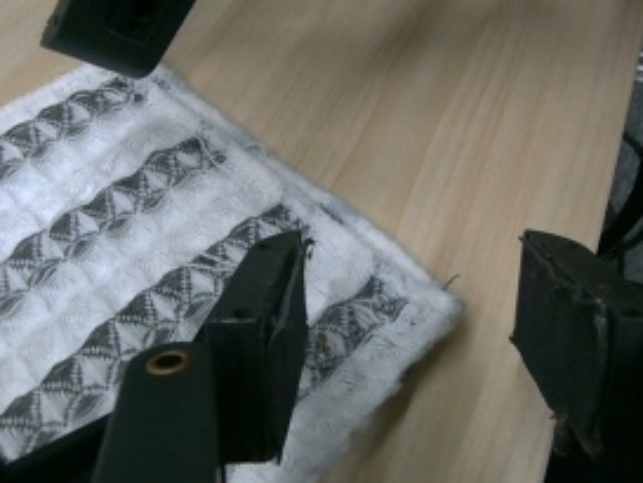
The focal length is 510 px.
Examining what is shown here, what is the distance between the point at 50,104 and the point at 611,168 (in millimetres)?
166

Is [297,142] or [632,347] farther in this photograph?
[297,142]

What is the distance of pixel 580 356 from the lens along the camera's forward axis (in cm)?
7.1

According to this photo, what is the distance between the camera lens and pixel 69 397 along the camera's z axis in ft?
0.381

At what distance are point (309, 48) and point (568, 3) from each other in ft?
0.311

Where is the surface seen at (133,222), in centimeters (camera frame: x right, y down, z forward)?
(-4.8, -0.5, 13.7)

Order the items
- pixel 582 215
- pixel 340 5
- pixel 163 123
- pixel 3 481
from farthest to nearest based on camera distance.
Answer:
pixel 340 5 > pixel 163 123 > pixel 582 215 > pixel 3 481

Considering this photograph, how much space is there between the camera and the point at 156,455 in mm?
53

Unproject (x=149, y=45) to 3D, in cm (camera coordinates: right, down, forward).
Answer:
(-4.1, -4.7, 12.5)

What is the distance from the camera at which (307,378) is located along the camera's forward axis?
4.48 inches

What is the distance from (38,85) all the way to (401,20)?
0.398 ft

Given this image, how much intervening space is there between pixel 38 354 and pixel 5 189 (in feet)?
0.164

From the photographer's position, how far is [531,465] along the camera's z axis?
0.106 metres

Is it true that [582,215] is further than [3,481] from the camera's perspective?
Yes

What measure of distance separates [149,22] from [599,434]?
4.79 inches

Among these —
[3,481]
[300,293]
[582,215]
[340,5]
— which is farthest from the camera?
[340,5]

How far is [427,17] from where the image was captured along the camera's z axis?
6.87 inches

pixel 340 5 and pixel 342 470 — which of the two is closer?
pixel 342 470

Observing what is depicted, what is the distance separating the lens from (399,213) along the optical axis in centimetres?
13.8

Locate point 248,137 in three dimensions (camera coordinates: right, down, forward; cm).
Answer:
(-2.1, -3.1, 15.4)

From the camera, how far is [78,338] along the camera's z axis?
12.2 cm

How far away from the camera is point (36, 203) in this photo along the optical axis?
0.141 metres

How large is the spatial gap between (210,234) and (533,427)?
90mm
